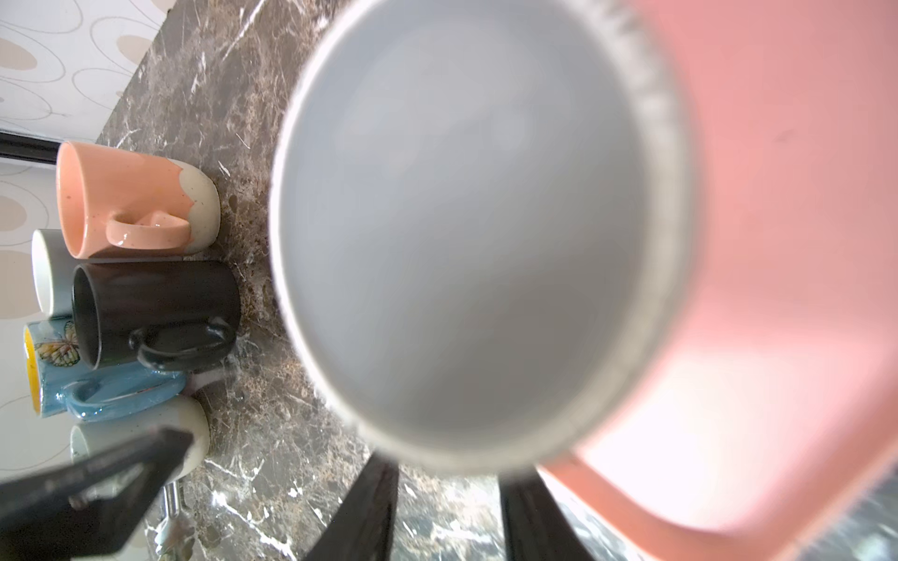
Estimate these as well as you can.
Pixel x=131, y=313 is 79 mm above the work surface.
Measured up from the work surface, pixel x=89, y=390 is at 91 mm.
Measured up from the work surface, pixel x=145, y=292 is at 69 mm.
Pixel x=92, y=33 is 30 mm above the work surface.
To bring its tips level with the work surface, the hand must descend 79 mm.
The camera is 155 mm above the work surface.
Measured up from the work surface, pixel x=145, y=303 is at 70 mm.
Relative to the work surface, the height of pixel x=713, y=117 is 0 mm.
